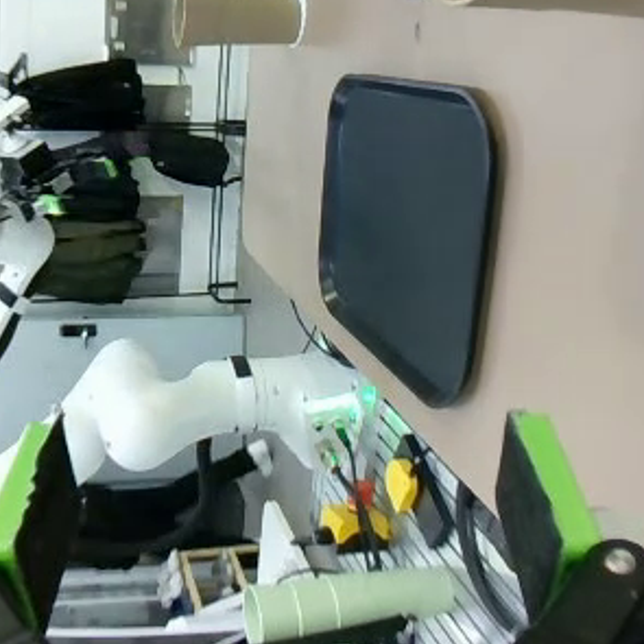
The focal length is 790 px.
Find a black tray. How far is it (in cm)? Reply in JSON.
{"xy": [409, 195], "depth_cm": 71.0}
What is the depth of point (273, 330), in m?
4.110
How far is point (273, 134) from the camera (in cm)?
113.3
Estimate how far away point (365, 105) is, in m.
0.804
